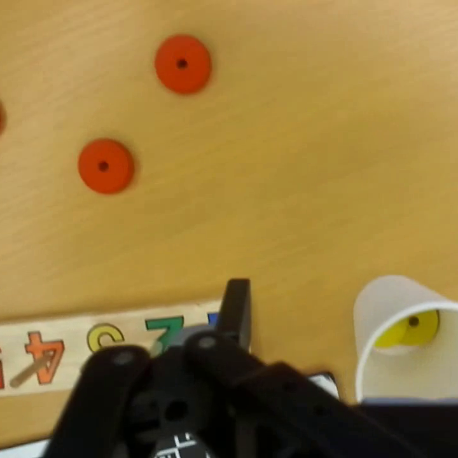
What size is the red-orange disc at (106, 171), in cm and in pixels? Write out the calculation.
Real size ≈ 3.7 cm
Endpoints: (106, 138), (106, 193)
Size in the image = 193 - 138 = 55 px
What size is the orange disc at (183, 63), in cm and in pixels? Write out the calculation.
Real size ≈ 3.7 cm
Endpoints: (183, 35), (183, 93)
Size in the image = 93 - 35 = 58 px
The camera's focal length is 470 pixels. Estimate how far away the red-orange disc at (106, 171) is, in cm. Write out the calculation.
Depth = focal length · real size / size in the image = 470 · 3.7 / 55 = 31.6 cm
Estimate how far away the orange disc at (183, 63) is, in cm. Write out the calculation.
Depth = focal length · real size / size in the image = 470 · 3.7 / 58 = 30.0 cm
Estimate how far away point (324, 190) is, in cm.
33.4
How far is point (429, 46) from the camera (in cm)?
31.8
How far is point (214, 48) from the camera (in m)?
0.32
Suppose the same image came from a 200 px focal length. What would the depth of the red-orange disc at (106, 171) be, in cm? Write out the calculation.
Depth = focal length · real size / size in the image = 200 · 3.7 / 55 = 13.5 cm
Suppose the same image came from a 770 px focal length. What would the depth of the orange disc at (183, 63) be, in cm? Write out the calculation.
Depth = focal length · real size / size in the image = 770 · 3.7 / 58 = 49.1 cm
